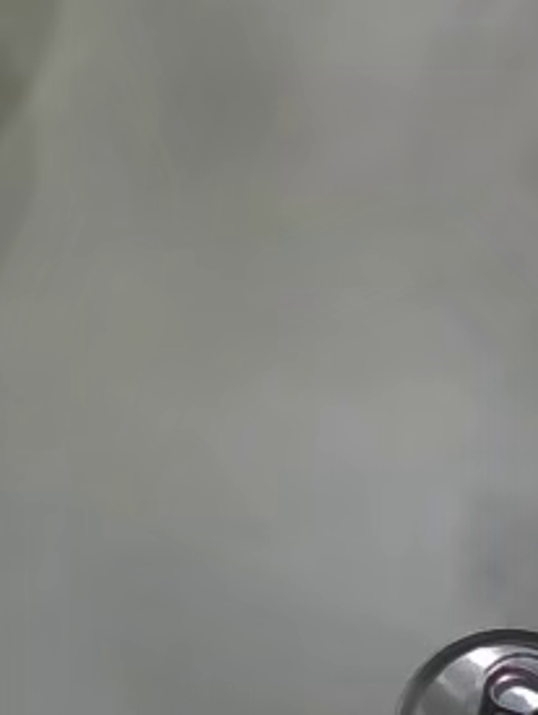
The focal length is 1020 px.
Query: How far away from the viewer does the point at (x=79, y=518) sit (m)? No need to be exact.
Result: 0.40 m
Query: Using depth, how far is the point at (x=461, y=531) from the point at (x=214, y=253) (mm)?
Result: 158 mm
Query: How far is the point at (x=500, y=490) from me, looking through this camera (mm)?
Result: 348 mm
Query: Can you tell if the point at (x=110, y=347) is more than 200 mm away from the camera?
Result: yes
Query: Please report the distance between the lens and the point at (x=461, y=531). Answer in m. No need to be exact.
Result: 0.35 m
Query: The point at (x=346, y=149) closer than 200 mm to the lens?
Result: no
